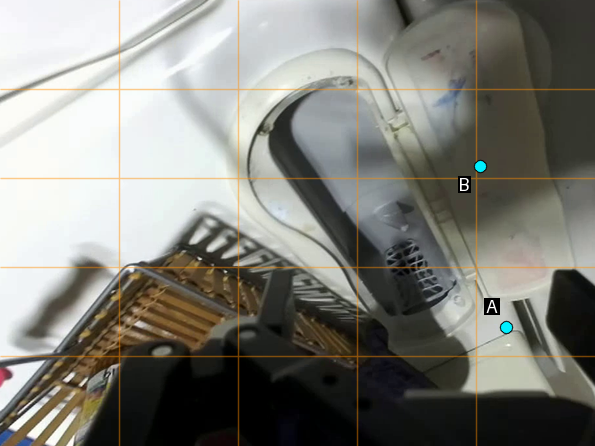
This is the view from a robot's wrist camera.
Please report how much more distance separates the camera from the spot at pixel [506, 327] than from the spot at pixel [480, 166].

152 millimetres.

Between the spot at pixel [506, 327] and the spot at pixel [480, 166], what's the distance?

240 millimetres.

